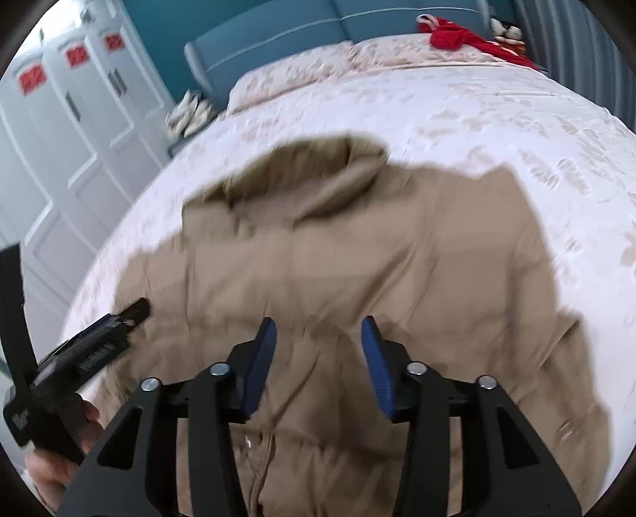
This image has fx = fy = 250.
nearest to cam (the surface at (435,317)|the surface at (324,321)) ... surface at (435,317)
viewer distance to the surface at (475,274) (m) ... 0.13
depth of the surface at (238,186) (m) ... 0.28
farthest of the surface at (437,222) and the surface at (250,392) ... surface at (437,222)
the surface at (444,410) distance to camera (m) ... 0.05
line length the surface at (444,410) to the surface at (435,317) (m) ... 0.09
